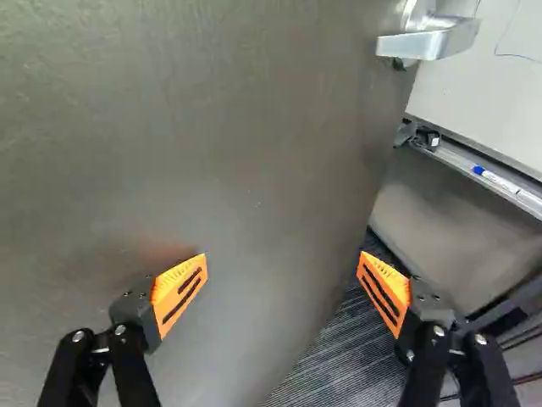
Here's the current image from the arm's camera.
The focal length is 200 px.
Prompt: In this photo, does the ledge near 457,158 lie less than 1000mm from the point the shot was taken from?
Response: Yes.

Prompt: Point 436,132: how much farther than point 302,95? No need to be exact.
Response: 479mm.

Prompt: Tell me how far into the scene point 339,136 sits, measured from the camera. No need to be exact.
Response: 244mm.

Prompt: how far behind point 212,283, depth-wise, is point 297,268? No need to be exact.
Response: 139mm.

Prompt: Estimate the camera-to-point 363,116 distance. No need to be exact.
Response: 262mm.

